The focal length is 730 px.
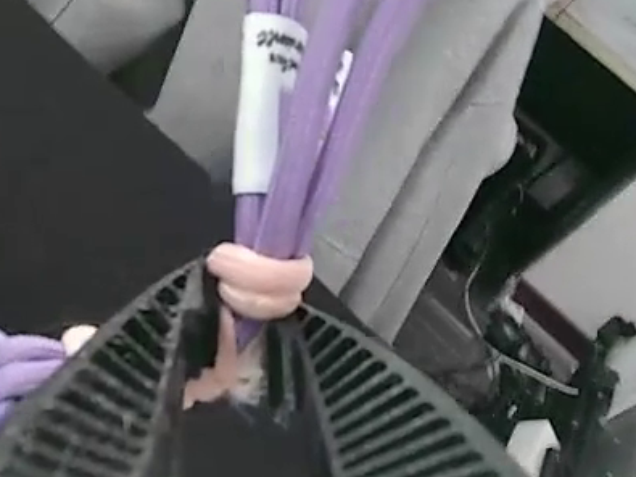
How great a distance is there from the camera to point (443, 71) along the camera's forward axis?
654mm

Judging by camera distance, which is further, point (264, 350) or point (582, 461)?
point (582, 461)

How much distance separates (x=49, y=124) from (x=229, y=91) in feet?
0.728

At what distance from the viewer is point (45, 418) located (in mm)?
94

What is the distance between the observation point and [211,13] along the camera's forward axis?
2.252ft

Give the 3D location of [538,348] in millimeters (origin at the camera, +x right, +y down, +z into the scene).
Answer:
(508, 252, 1725)

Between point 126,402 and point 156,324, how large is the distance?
1.7 cm

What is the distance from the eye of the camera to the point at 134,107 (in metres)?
0.586

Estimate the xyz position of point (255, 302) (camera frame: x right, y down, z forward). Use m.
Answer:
(-0.010, 0.010, 0.120)

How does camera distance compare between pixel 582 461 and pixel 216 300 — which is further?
pixel 582 461

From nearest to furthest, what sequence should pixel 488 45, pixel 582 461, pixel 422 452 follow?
pixel 422 452 < pixel 488 45 < pixel 582 461

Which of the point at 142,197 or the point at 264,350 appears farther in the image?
the point at 142,197

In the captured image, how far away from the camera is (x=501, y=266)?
74.92 inches

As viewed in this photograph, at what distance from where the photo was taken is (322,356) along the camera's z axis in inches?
4.38

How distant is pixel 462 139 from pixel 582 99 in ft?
3.379

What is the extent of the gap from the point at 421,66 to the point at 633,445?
910 mm

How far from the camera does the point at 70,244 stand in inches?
18.94

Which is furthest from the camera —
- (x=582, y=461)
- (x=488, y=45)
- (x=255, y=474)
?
(x=582, y=461)

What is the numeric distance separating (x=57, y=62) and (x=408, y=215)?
0.383m

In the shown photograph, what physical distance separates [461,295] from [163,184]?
131.4 cm

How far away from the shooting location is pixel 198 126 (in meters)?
0.749

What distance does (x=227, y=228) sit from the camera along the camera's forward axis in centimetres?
55.5

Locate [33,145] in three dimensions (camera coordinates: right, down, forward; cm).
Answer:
(-20.4, -6.6, 51.5)
